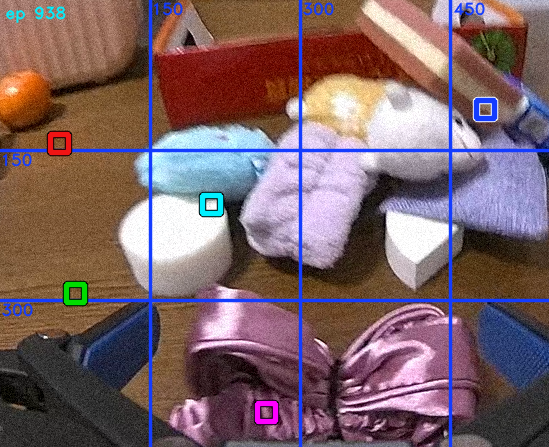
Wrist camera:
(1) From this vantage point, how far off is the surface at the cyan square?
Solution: 279mm
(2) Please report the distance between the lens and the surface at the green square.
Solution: 279mm
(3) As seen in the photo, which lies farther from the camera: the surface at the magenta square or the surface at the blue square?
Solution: the surface at the blue square
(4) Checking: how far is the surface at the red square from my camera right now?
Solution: 434mm
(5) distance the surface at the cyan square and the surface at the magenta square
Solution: 137mm
